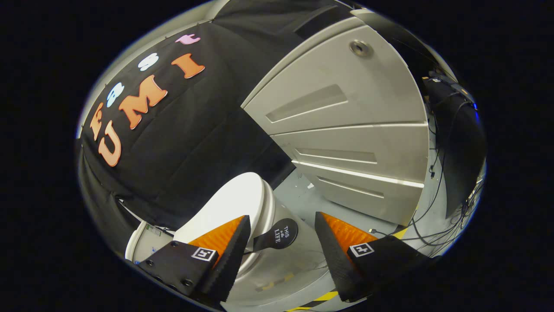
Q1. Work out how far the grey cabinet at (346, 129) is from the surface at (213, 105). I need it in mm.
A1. 909mm

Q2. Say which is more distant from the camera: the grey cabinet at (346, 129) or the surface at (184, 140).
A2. The surface at (184, 140)

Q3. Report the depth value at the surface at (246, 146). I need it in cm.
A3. 99.8cm

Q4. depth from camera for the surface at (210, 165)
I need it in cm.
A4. 91.3cm

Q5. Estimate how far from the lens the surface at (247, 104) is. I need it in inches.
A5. 13.2in

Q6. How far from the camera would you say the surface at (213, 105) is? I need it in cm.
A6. 80.8cm

